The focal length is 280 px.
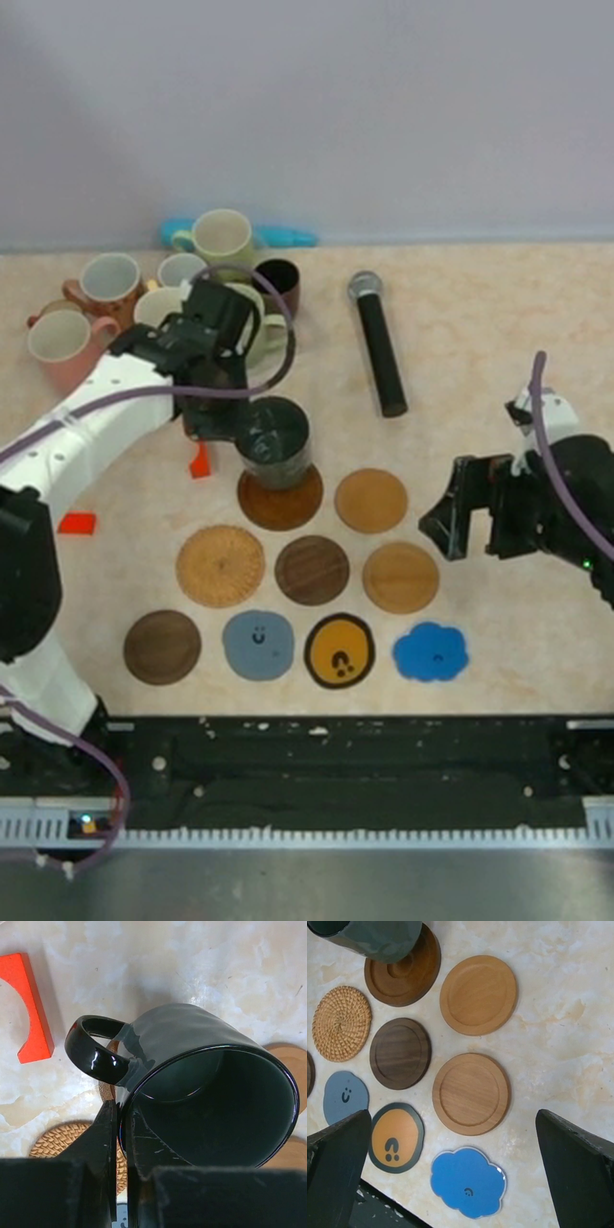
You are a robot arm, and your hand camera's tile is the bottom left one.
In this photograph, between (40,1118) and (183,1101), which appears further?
(40,1118)

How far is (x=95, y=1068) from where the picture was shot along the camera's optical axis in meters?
0.122

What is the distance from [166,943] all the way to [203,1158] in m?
0.157

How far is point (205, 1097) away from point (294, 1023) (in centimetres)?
12.6

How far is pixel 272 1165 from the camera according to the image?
0.322 m

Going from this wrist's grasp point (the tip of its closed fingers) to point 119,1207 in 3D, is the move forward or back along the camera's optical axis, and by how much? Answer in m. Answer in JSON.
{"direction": "back", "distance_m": 0.062}

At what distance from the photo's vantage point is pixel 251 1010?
9.82 inches

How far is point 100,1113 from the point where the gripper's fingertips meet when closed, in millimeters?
28

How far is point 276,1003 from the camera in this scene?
252 mm

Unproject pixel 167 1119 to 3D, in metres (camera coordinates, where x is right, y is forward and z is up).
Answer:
(0.009, 0.192, -0.031)

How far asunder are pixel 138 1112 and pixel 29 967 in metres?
0.143

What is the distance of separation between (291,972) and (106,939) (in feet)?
0.514

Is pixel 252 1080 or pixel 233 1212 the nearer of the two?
pixel 233 1212

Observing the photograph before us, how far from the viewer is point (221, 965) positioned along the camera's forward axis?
229 millimetres

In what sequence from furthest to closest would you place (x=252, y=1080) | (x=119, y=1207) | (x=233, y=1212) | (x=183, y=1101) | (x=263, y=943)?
(x=263, y=943) → (x=183, y=1101) → (x=252, y=1080) → (x=119, y=1207) → (x=233, y=1212)

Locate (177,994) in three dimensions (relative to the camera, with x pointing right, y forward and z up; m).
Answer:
(0.019, 0.230, 0.066)

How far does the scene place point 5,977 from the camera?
174mm

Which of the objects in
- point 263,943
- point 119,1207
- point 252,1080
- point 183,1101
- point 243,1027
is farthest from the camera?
point 243,1027

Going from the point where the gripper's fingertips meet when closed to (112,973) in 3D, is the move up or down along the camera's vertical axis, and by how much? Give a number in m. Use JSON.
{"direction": "up", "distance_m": 0.098}

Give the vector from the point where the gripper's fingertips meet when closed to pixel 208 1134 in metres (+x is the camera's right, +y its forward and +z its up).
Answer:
(0.051, 0.029, -0.018)

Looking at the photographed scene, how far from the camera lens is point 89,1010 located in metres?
0.219

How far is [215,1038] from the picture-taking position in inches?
4.79

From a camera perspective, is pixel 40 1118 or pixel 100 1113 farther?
pixel 40 1118

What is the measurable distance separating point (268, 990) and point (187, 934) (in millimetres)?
86

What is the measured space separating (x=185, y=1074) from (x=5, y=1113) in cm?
16.5

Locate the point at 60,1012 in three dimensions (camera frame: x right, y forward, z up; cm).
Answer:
(-7.5, 21.4, 5.0)

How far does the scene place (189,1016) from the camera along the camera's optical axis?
0.160 meters
